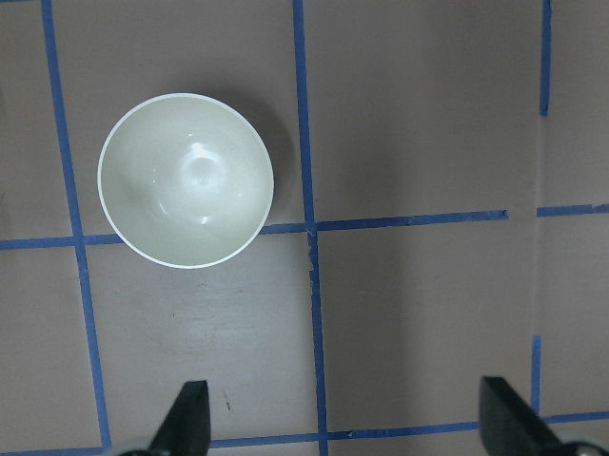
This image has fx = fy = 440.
Is the spot at pixel (381, 211) farther from the camera than the spot at pixel (267, 200), or is it the other way around?
the spot at pixel (381, 211)

distance the spot at pixel (381, 211) and the spot at pixel (91, 281)
0.313 m

Quick one: depth of the spot at pixel (149, 62)?
0.433 m

How far from the camera would you say the spot at pixel (140, 335) is?
0.475 m

the depth at the spot at pixel (91, 281)?
0.465 m

How much is the distance from the spot at pixel (149, 62) to the spot at pixel (200, 22)?
0.063 m

How much distance separates the camera from the spot at pixel (46, 117)?
0.437 m

